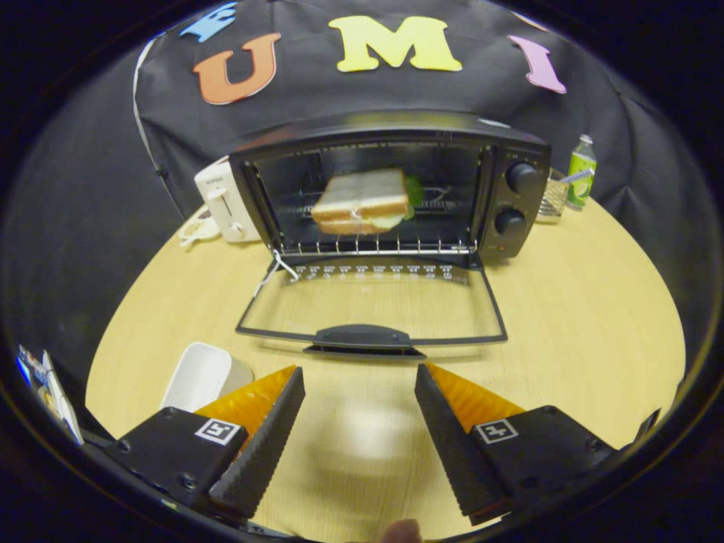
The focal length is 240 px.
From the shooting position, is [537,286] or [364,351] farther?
[537,286]

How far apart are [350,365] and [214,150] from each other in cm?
80.3

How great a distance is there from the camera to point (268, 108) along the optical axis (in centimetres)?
49.9

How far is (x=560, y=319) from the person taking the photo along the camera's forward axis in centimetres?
22.3

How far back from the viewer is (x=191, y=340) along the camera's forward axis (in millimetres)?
260

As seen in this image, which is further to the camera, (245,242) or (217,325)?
(245,242)

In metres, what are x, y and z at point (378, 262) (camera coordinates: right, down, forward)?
(0.024, -0.014, 0.342)

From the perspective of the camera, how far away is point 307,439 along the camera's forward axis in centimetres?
16.2

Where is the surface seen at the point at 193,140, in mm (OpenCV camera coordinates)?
(-559, -503, 531)

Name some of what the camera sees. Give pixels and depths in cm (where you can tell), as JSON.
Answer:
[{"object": "white rectangular dish", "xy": [198, 375], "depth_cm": 20.5}, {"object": "sliced-bread sandwich", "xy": [363, 201], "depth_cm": 25.4}, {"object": "small green plastic bottle", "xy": [578, 164]}, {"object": "wire rack", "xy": [398, 244]}, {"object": "black boxy toaster oven", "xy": [394, 184]}, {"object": "round pale-wood table", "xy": [590, 331]}]

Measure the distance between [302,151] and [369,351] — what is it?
0.769ft

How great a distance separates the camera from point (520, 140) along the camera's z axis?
16.3cm

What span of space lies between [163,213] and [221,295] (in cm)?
74.0

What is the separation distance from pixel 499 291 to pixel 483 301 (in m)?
0.033

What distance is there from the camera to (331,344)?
20.5 cm

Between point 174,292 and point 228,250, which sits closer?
point 174,292

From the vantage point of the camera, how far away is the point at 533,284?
0.274m

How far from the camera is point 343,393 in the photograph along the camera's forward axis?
0.201m
